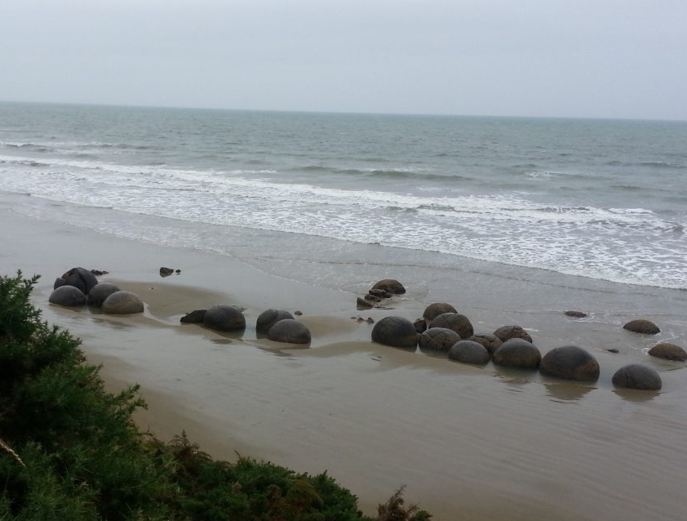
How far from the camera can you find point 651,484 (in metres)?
7.72

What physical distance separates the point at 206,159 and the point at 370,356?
41.6 meters

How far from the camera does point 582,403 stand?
1012 cm

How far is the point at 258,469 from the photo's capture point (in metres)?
5.73

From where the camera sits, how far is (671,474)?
7.99 meters

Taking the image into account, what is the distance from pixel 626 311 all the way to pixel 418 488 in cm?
940

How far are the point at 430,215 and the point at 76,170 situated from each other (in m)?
22.3

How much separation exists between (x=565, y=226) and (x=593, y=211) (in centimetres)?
506

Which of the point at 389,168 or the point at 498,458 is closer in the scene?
the point at 498,458

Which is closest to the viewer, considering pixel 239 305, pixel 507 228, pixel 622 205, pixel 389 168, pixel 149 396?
pixel 149 396

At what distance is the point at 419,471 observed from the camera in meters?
7.58

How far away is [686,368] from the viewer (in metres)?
11.9

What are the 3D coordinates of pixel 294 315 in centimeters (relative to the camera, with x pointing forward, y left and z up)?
(1371, 90, -100)

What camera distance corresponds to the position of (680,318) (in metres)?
14.7

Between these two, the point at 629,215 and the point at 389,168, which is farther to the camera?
the point at 389,168

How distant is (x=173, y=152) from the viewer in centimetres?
5699

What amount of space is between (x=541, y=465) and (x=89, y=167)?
39001 mm

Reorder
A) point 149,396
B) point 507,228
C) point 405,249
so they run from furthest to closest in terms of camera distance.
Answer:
point 507,228, point 405,249, point 149,396

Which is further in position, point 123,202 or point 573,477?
point 123,202

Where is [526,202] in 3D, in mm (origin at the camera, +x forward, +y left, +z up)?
(31767, -7746, 2431)

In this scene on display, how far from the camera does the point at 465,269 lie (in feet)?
60.3

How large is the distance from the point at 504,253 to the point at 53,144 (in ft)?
169

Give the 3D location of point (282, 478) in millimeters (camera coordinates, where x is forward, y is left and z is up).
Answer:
(5614, 454, -1626)
